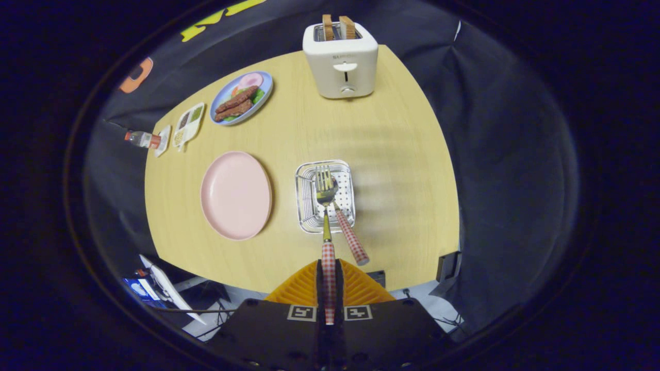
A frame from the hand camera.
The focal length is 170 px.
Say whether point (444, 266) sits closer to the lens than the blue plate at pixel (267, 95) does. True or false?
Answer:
true
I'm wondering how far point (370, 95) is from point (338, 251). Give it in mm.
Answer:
402
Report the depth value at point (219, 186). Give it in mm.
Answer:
328
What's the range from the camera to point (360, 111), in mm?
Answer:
329
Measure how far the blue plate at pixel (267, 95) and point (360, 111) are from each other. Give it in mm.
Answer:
235
